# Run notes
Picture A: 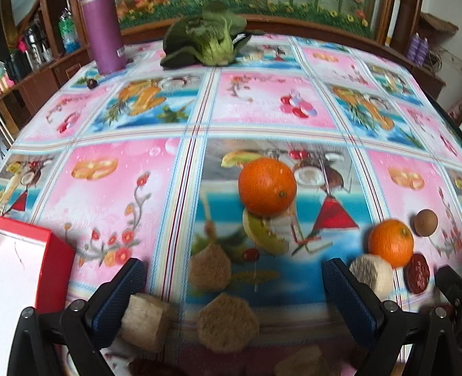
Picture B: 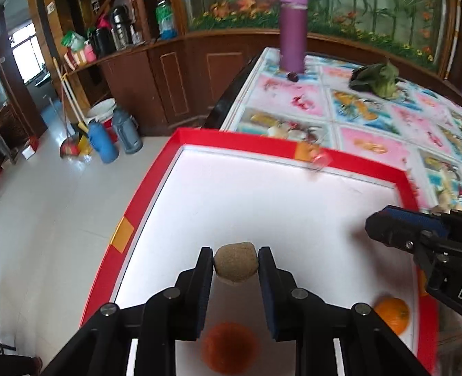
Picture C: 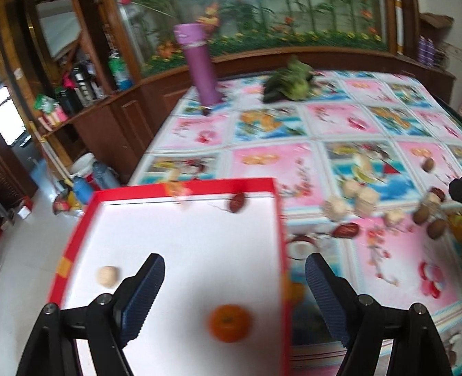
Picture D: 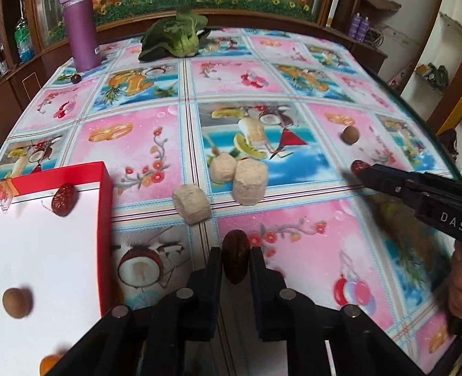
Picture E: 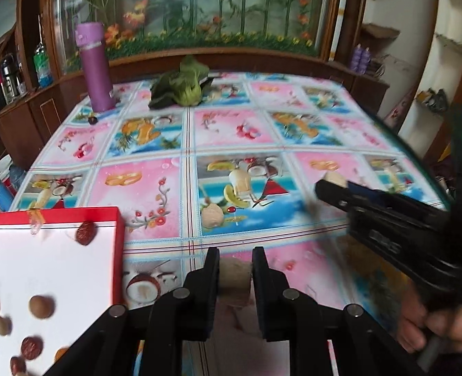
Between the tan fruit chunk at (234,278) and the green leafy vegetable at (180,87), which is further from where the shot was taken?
The green leafy vegetable.

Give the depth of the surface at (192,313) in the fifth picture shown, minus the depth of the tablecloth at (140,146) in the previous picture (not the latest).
-12.2 centimeters.

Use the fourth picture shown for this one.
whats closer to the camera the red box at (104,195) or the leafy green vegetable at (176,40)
The red box.

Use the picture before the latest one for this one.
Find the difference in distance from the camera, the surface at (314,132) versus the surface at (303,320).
16.8 centimeters.

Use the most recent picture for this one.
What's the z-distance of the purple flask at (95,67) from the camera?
32.9 centimeters.

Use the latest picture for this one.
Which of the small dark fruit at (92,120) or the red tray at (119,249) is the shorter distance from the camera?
The red tray.

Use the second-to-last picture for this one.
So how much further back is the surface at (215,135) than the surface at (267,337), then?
14.3 centimeters.

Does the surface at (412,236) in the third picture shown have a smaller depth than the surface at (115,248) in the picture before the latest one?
No.

